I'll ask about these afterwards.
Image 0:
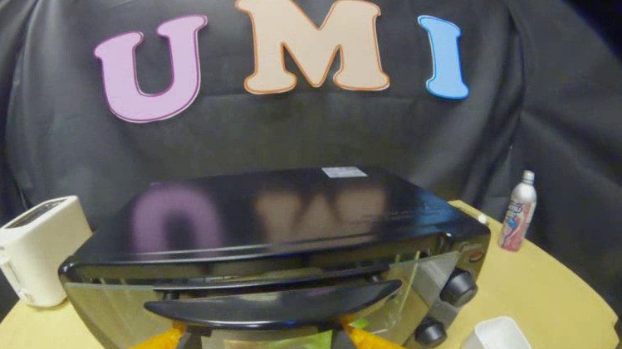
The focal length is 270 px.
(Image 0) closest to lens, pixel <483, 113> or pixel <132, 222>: pixel <132, 222>
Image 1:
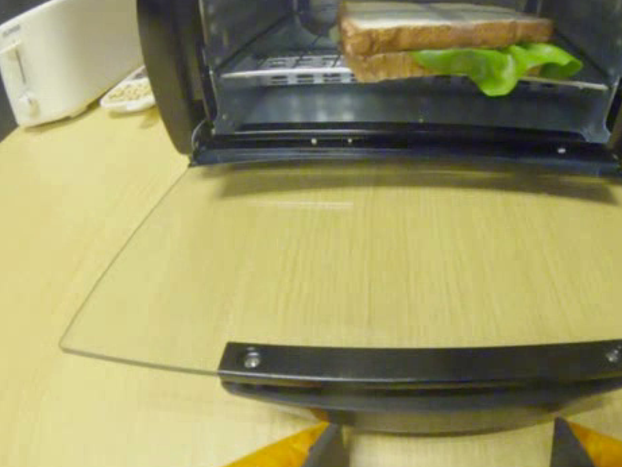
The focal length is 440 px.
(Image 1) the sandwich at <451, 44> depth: 8.0 in
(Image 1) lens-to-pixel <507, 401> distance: 4.7 in
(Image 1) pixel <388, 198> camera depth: 9.8 in
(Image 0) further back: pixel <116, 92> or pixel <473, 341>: pixel <116, 92>
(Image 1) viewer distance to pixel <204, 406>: 6.9 in
